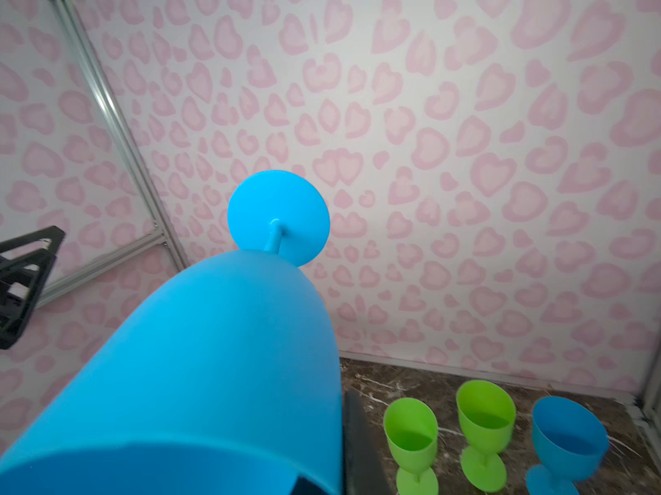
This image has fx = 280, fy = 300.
Is the spot at pixel <259, 152> or is the spot at pixel <500, 84> the farther one from the camera?
spot at pixel <259, 152>
hey which is further back, the spot at pixel <477, 130> or the spot at pixel <253, 222>
spot at pixel <477, 130>
Could you tell me how far apart the spot at pixel <477, 130> and the spot at pixel <360, 197> really are, in millimeters?
255
Not the pixel distance, the real one: how far is the spot at pixel <259, 152> from the spot at pixel <253, 222>, in millimeters?
539
From the spot at pixel <623, 387>, how far is the spot at pixel <500, 84>, in millimeters?
640
